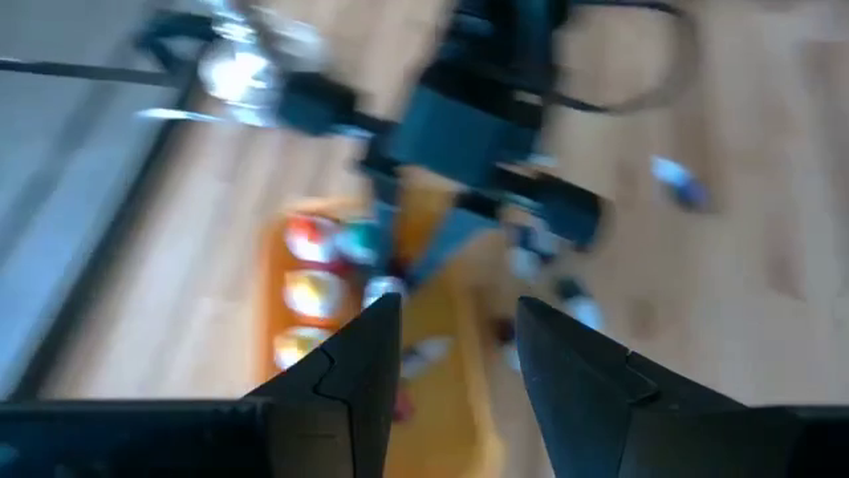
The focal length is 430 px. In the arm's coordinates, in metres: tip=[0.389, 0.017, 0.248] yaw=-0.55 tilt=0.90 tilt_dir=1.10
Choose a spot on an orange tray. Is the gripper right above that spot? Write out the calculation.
Orange tray: at (443, 444)
Where the gripper would land: (475, 436)
Gap right in the picture ≈ -0.023 m
Gap up in the picture ≈ -0.005 m
Picture right, in the arm's axes = (cos(yaw), sin(yaw)) = (cos(-0.55), sin(-0.55)) = (0.853, -0.523)
Picture up, in the arm's axes = (-sin(yaw), cos(yaw)) = (0.523, 0.853)
Move = gap right · picture right + gap up · picture up = -0.023 · (0.853, -0.523) + (-0.005) · (0.523, 0.853) = (-0.022, 0.008) m
Target = tip + move = (0.389, 0.017) + (-0.022, 0.008) = (0.367, 0.025) m
Length of the move = √((-0.022)² + 0.008²) = 0.023 m
Lined up (within 0.02 m)? 0.023 ≥ 0.02, so no
